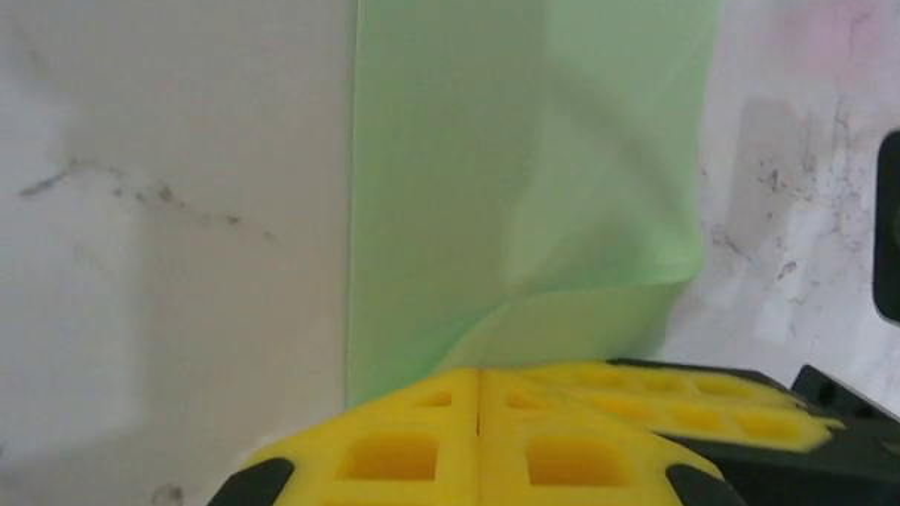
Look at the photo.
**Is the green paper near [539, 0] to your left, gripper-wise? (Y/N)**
N

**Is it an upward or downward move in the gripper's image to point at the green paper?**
Up

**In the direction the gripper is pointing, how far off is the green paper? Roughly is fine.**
0.04 m

